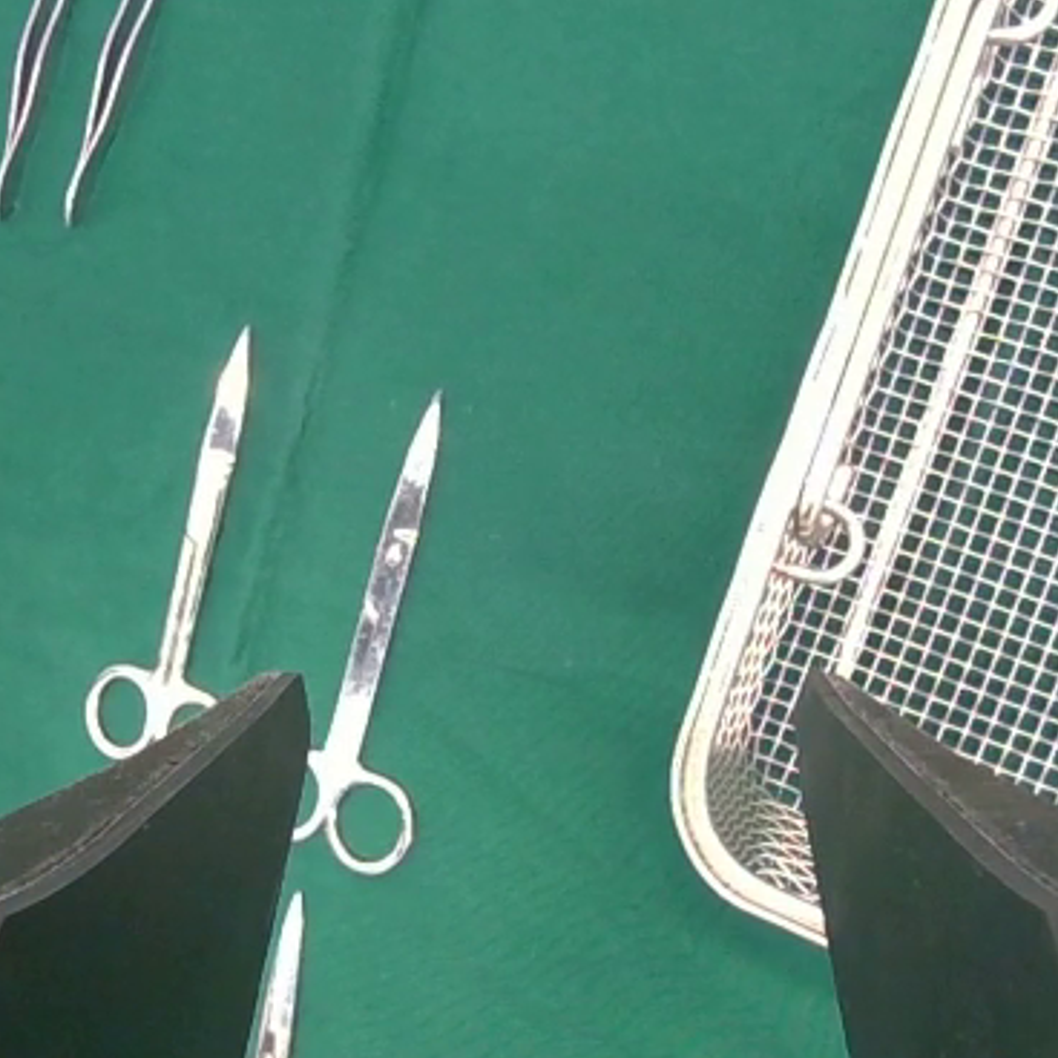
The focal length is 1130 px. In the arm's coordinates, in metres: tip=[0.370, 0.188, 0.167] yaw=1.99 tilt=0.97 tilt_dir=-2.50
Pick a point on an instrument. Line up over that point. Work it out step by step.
Instrument: pixel (337, 766)
Where the gripper would land: (730, 665)
Error right in the picture ≈ -0.112 m
Error up in the picture ≈ -0.030 m
Picture right, in the arm's axes = (cos(yaw), sin(yaw)) = (cos(1.99), sin(1.99)) = (-0.407, 0.913)
Picture up, in the arm's axes = (-sin(yaw), cos(yaw)) = (-0.913, -0.407)
Move = error right × picture right + error up × picture up = -0.112 × (-0.407, 0.913) + (-0.030) × (-0.913, -0.407) = (0.073, -0.090) m
New position = tip + move = (0.370, 0.188) + (0.073, -0.090) = (0.443, 0.098) m
Length of the move = √(0.073² + (-0.090)²) = 0.116 m
Already lined up (within 0.02 m)? 0.116 ≥ 0.02, so no
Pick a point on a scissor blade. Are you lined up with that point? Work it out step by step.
Scissor blade: pixel (395, 556)
Where the gripper would land: (730, 665)
Error right in the picture ≈ -0.094 m
Error up in the picture ≈ 0.029 m
Picture right, in the arm's axes = (cos(yaw), sin(yaw)) = (cos(1.99), sin(1.99)) = (-0.407, 0.913)
Picture up, in the arm's axes = (-sin(yaw), cos(yaw)) = (-0.913, -0.407)
Move = error right × picture right + error up × picture up = -0.094 × (-0.407, 0.913) + 0.029 × (-0.913, -0.407) = (0.012, -0.098) m
New position = tip + move = (0.370, 0.188) + (0.012, -0.098) = (0.382, 0.090) m
Length of the move = √(0.012² + (-0.098)²) = 0.099 m
Lined up (within 0.02 m)? 0.099 ≥ 0.02, so no
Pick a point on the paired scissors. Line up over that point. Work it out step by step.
Paired scissors: pixel (165, 685)
Where the gripper would land: (730, 665)
Error right in the picture ≈ -0.170 m
Error up in the picture ≈ -0.008 m
Picture right, in the arm's axes = (cos(yaw), sin(yaw)) = (cos(1.99), sin(1.99)) = (-0.407, 0.913)
Picture up, in the arm's axes = (-sin(yaw), cos(yaw)) = (-0.913, -0.407)
Move = error right × picture right + error up × picture up = -0.170 × (-0.407, 0.913) + (-0.008) × (-0.913, -0.407) = (0.076, -0.152) m
New position = tip + move = (0.370, 0.188) + (0.076, -0.152) = (0.446, 0.036) m
Length of the move = √(0.076² + (-0.152)²) = 0.170 m
Already lined up (within 0.02 m)? 0.170 ≥ 0.02, so no
